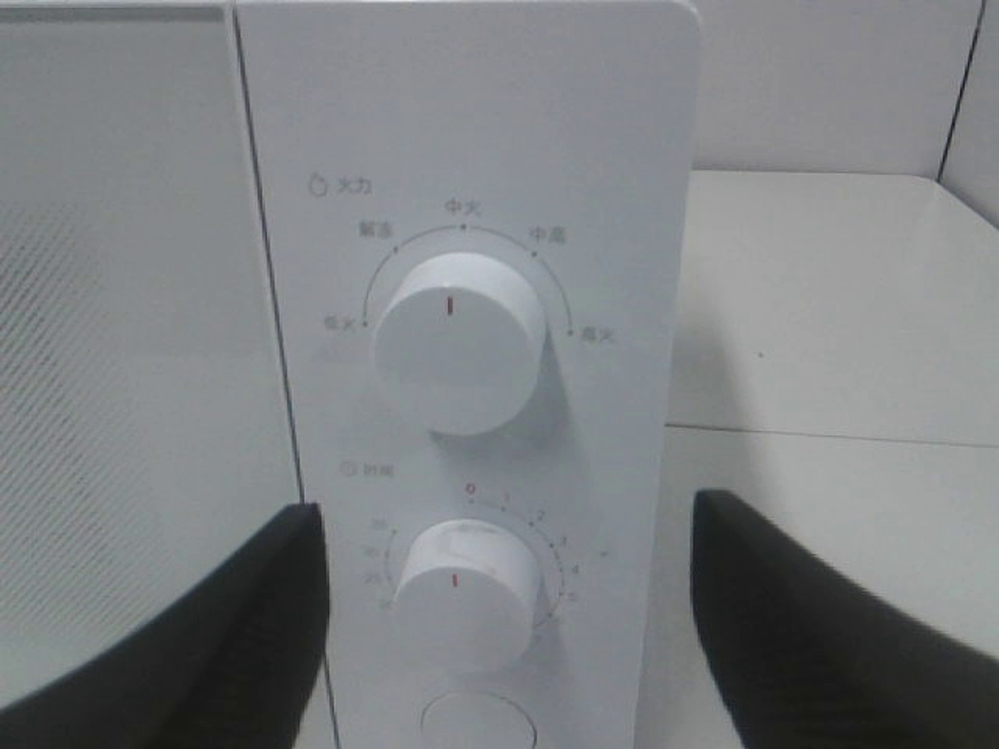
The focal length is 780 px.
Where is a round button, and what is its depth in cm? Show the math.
Position in the image: (475, 726)
Opposite edges: (422, 719), (528, 719)
Span in pixels = 528 - 422 = 106 px
Physical span ≈ 3.3 cm
Distance from the camera = focal length * physical span / span in pixels = 780 * 3.3 / 106 = 24.3 cm
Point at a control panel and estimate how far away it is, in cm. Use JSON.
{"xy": [611, 156], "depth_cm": 16.1}
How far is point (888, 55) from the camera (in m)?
0.855
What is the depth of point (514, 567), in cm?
19.8
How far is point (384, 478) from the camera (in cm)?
20.4
